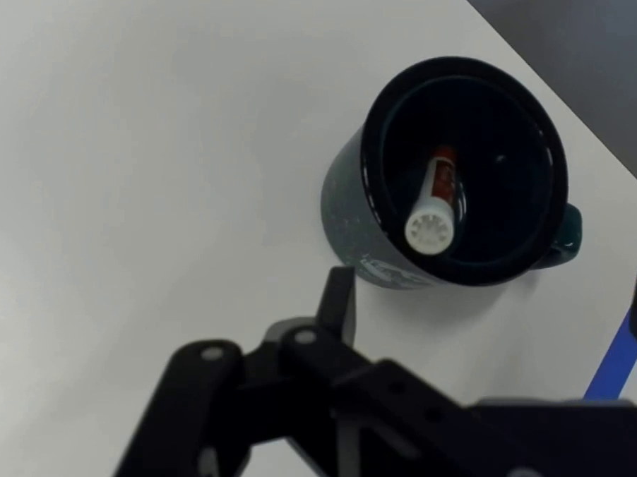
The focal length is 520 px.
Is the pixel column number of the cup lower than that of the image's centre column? no
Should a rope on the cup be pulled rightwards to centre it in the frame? no
